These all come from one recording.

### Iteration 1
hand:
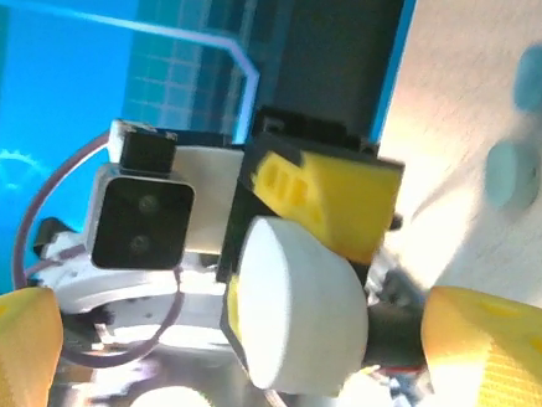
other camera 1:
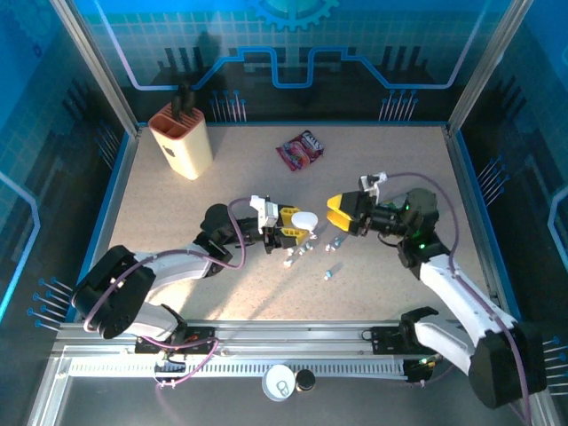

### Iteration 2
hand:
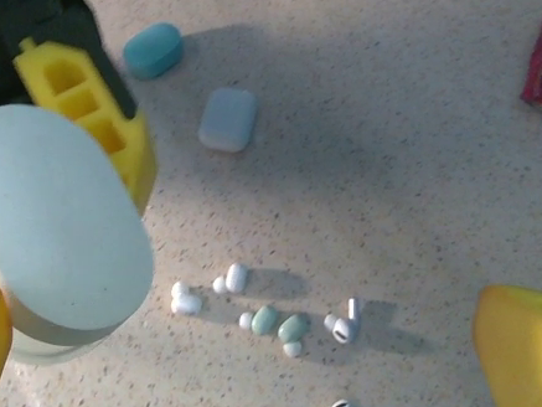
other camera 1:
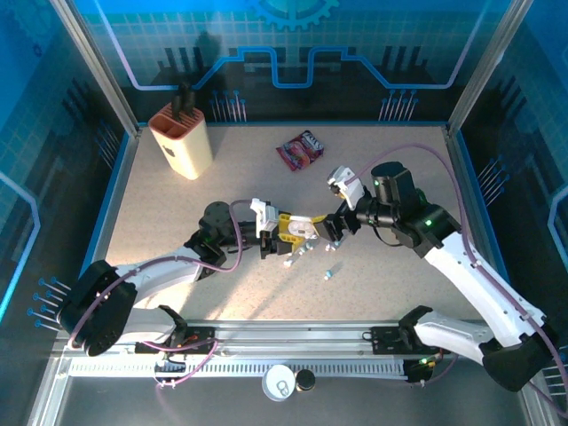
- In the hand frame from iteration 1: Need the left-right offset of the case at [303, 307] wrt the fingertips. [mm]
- right by 16 mm
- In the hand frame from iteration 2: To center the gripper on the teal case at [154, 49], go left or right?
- left
